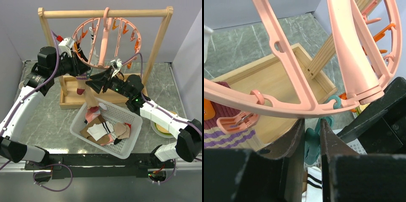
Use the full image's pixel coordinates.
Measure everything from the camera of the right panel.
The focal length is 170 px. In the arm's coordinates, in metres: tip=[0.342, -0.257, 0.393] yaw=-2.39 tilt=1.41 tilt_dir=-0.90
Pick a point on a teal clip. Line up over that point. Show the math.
Teal clip: at (309, 147)
Going straight down, the gripper lands at: (314, 121)
Offset right in the image ≈ -0.002 m
Offset up in the image ≈ -0.023 m
Image right, in the arm's axes = (cos(yaw), sin(yaw)) = (cos(-2.39), sin(-2.39)) = (-0.731, -0.683)
Image up, in the arm's axes = (-sin(yaw), cos(yaw)) = (0.683, -0.731)
Move = offset right × image right + offset up × image up = -0.002 × (-0.731, -0.683) + (-0.023) × (0.683, -0.731) = (-0.014, 0.018) m
Target = tip + move = (0.342, -0.257) + (-0.014, 0.018) = (0.328, -0.239) m
Length of the move = √((-0.014)² + 0.018²) = 0.023 m
Lined up before the move (within 0.02 m)? 0.023 ≥ 0.02, so no
